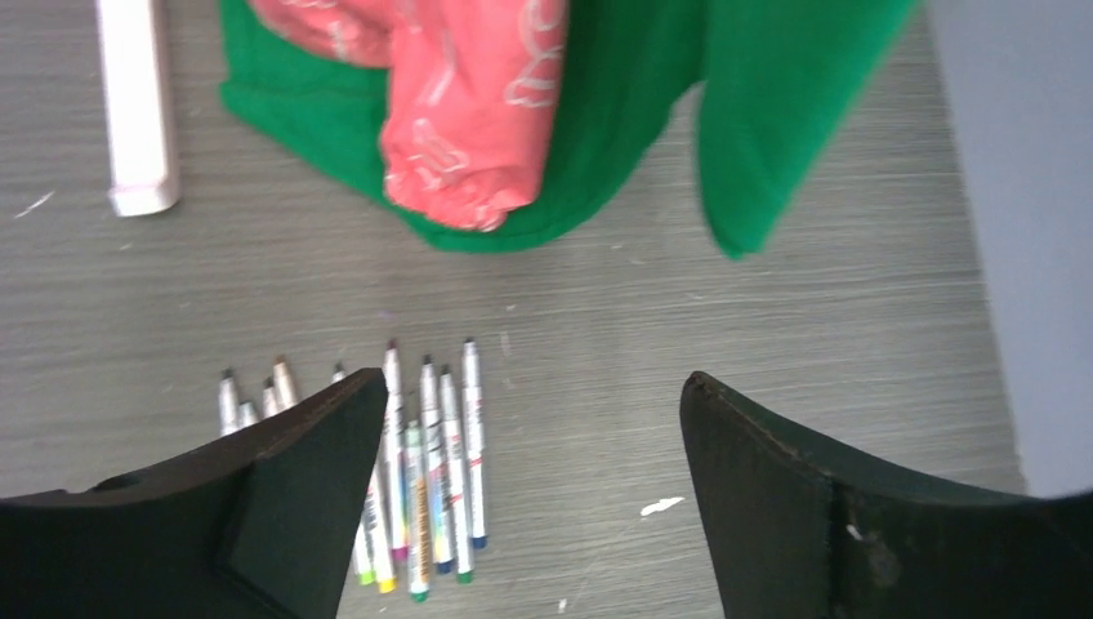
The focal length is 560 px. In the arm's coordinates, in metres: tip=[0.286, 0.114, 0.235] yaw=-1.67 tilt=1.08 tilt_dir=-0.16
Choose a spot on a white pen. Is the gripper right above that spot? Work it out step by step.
White pen: pixel (472, 379)
Where the gripper would land: (496, 413)
Gap right in the picture ≈ -0.015 m
Gap up in the picture ≈ 0.022 m
Picture right, in the arm's axes = (cos(yaw), sin(yaw)) = (cos(-1.67), sin(-1.67)) = (-0.099, -0.995)
Picture up, in the arm's axes = (-sin(yaw), cos(yaw)) = (0.995, -0.099)
Move = gap right × picture right + gap up × picture up = -0.015 × (-0.099, -0.995) + 0.022 × (0.995, -0.099) = (0.023, 0.013) m
Goal = tip + move = (0.286, 0.114) + (0.023, 0.013) = (0.309, 0.127) m
Distance to move = √(0.023² + 0.013²) = 0.026 m
Lined up (within 0.02 m)? 0.026 ≥ 0.02, so no
